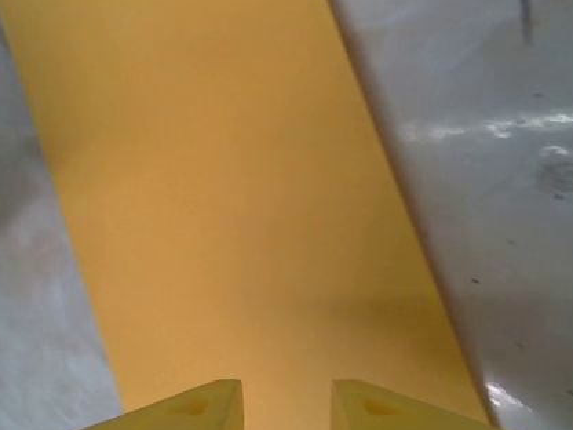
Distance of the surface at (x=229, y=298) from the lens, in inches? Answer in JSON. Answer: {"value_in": 5.3}
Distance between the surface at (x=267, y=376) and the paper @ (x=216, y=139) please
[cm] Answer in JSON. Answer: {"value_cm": 5.9}
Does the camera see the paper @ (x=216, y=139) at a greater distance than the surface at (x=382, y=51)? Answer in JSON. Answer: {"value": true}
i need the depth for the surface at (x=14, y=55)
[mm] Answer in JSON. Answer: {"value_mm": 172}
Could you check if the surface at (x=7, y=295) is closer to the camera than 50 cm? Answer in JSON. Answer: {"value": true}
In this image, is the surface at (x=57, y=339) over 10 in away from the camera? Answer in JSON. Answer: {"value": false}
